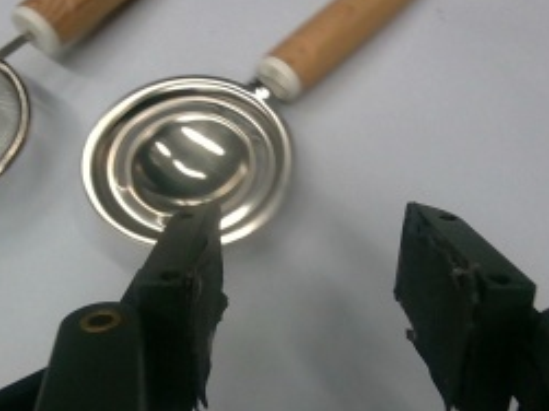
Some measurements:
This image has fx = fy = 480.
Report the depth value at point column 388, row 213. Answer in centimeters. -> Maybe 17.5 centimeters.
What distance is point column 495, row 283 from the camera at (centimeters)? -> Maybe 7.2 centimeters.
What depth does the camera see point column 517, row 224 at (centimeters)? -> The camera is 17.6 centimeters from point column 517, row 224.
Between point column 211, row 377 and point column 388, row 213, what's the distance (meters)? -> ~0.085 meters
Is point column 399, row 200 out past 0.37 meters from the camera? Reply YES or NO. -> NO
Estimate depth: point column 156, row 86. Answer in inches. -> Depth: 7.1 inches.
